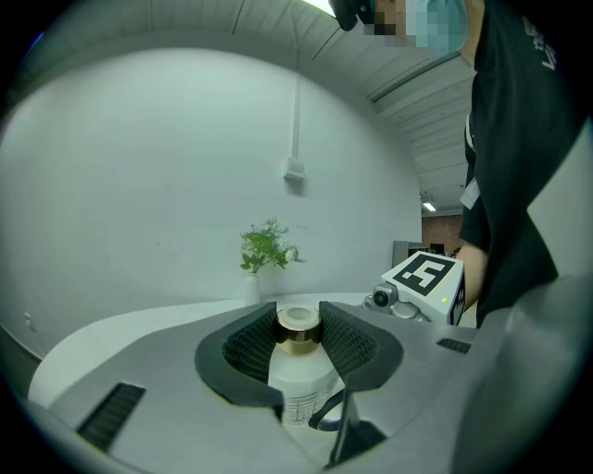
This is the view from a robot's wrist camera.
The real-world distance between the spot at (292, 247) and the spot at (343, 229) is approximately eighteen inches.
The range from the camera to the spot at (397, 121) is fifty-two inches.
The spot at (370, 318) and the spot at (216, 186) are twenty-four inches apart.
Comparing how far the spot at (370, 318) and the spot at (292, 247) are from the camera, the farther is the spot at (292, 247).
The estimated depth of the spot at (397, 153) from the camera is fifty-one inches.
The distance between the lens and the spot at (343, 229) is thirty-two inches.
